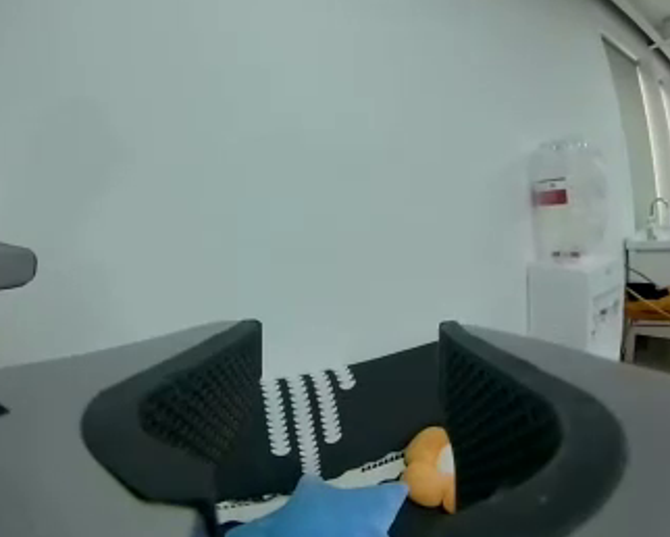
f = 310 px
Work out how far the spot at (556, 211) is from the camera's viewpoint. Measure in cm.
approximately 108.7 centimetres

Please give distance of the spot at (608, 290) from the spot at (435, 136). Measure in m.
approximately 0.923 metres

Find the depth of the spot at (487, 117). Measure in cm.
approximately 106.0 centimetres

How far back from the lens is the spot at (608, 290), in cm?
approximately 103.1 centimetres

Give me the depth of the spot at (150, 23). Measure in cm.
approximately 60.8 centimetres

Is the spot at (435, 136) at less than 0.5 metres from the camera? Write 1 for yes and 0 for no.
0

